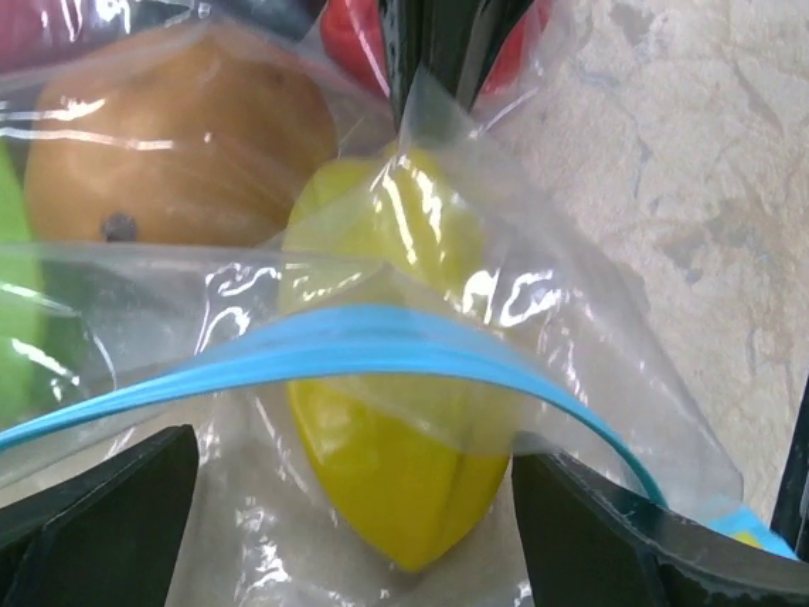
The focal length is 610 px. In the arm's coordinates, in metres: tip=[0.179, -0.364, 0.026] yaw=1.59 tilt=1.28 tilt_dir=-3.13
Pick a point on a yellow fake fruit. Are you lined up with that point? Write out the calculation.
Yellow fake fruit: pixel (405, 436)
Where the gripper would land, going straight down: (351, 444)
Offset right in the picture ~ 0.011 m
Offset up in the picture ~ -0.008 m
Picture right, in the arm's axes = (cos(yaw), sin(yaw)) = (cos(1.59), sin(1.59)) = (-0.019, 1.000)
Picture up, in the arm's axes = (-sin(yaw), cos(yaw)) = (-1.000, -0.019)
Move = offset right * picture right + offset up * picture up = 0.011 * (-0.019, 1.000) + (-0.008) * (-1.000, -0.019) = (0.008, 0.011) m
Target = tip + move = (0.179, -0.364) + (0.008, 0.011) = (0.187, -0.353) m
Distance to move = sqrt(0.008**2 + 0.011**2) = 0.014 m
Lined up (within 0.02 m)? 0.014 < 0.02, so yes
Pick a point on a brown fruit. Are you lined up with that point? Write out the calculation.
Brown fruit: pixel (184, 134)
Where the gripper would land, going straight down: (351, 444)
Offset right in the picture ~ -0.036 m
Offset up in the picture ~ 0.055 m
Picture right, in the arm's axes = (cos(yaw), sin(yaw)) = (cos(1.59), sin(1.59)) = (-0.019, 1.000)
Picture up, in the arm's axes = (-sin(yaw), cos(yaw)) = (-1.000, -0.019)
Move = offset right * picture right + offset up * picture up = -0.036 * (-0.019, 1.000) + 0.055 * (-1.000, -0.019) = (-0.054, -0.037) m
Target = tip + move = (0.179, -0.364) + (-0.054, -0.037) = (0.125, -0.401) m
Distance to move = sqrt((-0.054)**2 + (-0.037)**2) = 0.065 m
Lined up (within 0.02 m)? 0.065 >= 0.02, so no
